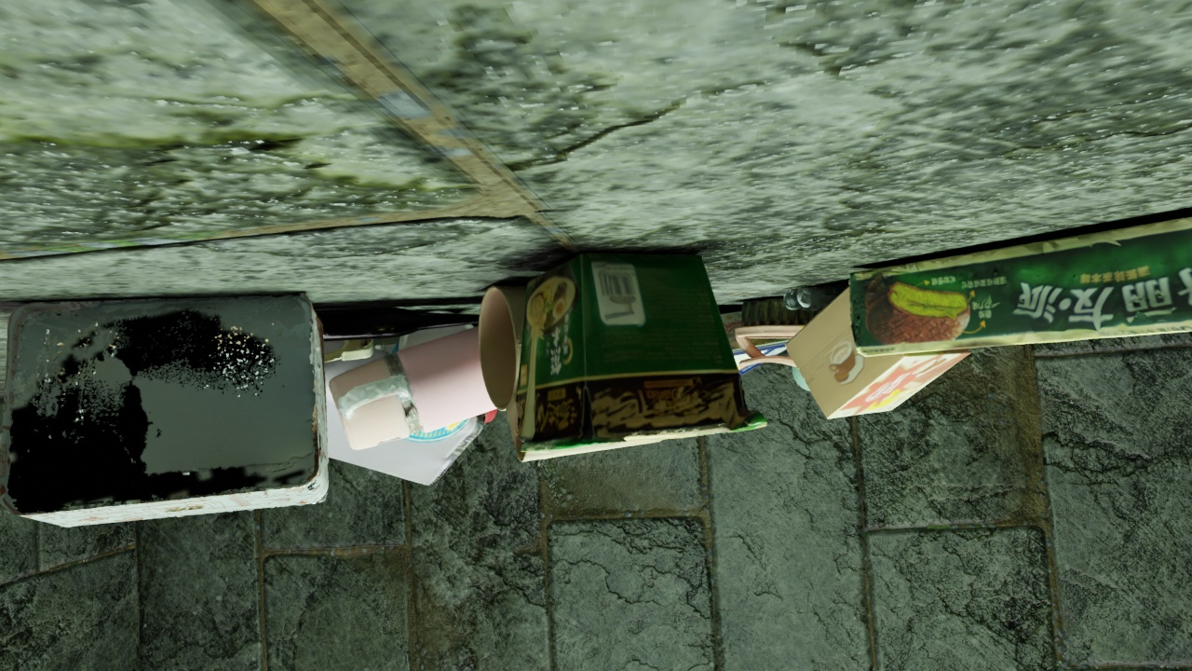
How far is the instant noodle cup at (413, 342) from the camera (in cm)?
74.7
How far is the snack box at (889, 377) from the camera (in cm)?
71.3
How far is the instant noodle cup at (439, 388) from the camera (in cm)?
104.1
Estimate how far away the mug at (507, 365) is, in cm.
57.9
